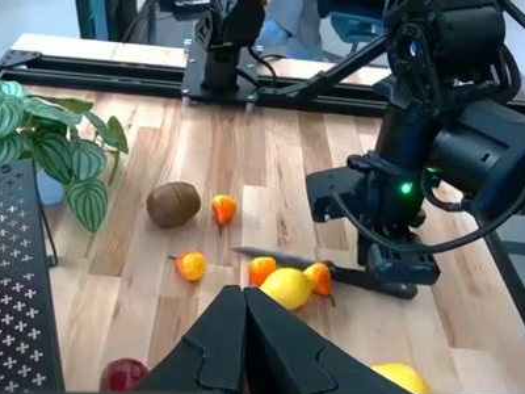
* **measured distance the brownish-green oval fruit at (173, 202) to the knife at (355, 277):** 8.9 inches.
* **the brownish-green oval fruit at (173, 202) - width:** 2.5 inches.
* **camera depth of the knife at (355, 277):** 18.9 inches.
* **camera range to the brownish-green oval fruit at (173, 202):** 19.8 inches.
